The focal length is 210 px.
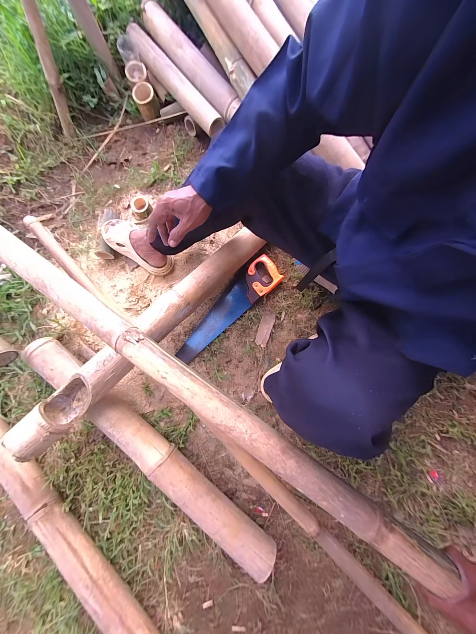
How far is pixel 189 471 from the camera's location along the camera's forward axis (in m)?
0.559

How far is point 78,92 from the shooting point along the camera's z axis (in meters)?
0.812

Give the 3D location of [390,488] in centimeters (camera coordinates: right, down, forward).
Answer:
(44.0, 49.6, 60.8)

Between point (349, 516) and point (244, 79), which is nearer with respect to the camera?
point (349, 516)

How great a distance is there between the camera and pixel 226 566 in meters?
0.553

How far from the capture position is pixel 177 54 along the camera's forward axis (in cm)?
73.9

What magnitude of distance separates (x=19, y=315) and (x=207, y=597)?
3.225 ft

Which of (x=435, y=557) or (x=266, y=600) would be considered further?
(x=266, y=600)

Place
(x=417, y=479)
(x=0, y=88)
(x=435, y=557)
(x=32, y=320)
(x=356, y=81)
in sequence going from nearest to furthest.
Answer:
1. (x=356, y=81)
2. (x=435, y=557)
3. (x=417, y=479)
4. (x=32, y=320)
5. (x=0, y=88)

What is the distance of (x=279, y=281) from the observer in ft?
2.309

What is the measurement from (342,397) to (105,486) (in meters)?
0.712

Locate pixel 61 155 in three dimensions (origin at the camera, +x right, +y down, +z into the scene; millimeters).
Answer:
(-691, -635, 829)

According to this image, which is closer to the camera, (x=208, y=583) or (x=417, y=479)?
(x=208, y=583)

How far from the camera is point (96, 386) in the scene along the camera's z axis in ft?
1.679

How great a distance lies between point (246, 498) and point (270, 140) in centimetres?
84.8

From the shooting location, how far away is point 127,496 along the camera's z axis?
57.9cm

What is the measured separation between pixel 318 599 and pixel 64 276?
3.404 ft

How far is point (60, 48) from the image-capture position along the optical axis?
0.728 metres

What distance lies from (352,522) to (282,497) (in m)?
0.219

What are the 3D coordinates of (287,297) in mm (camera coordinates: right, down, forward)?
(168, -66, 719)

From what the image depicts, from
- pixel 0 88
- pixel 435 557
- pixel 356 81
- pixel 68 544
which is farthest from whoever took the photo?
pixel 0 88

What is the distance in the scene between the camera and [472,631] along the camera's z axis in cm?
30.0

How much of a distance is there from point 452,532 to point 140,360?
94.4 centimetres
